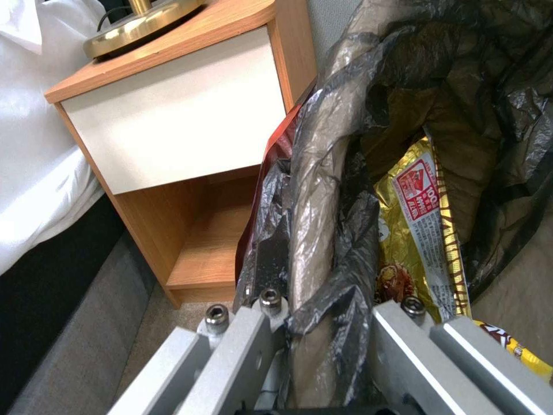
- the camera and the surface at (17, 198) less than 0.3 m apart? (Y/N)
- N.
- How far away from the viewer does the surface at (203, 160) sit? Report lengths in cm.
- Around 44.7 cm.
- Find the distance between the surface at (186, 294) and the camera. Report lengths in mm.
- Around 647 mm.
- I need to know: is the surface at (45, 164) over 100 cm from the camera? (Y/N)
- N.
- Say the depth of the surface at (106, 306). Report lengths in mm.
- Around 564 mm.
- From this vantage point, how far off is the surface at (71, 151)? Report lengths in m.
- Around 0.468 m.
